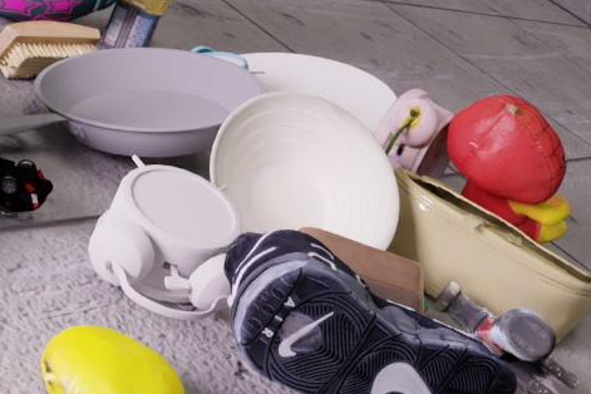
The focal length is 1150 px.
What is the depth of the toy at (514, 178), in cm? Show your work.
Edges: (522, 98), (523, 233)
True size ≈ 14.0 cm
Size in pixels = √((523 − 522)² + (233 − 98)²) = 135 px
Depth = focal length × true size ÷ size in pixels = 1150 × 14.0 ÷ 135 = 119.3 cm
